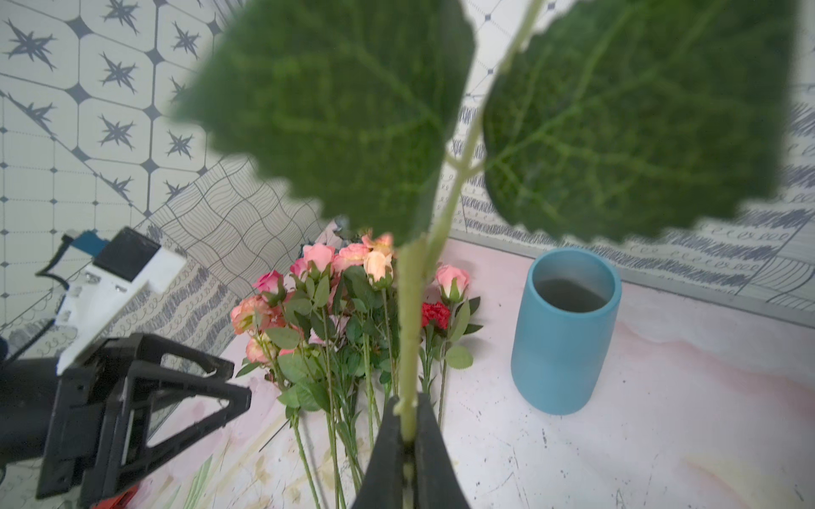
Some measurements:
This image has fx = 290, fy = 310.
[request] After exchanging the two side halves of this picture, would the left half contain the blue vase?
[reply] Yes.
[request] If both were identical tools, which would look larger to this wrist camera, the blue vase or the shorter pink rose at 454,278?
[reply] The blue vase.
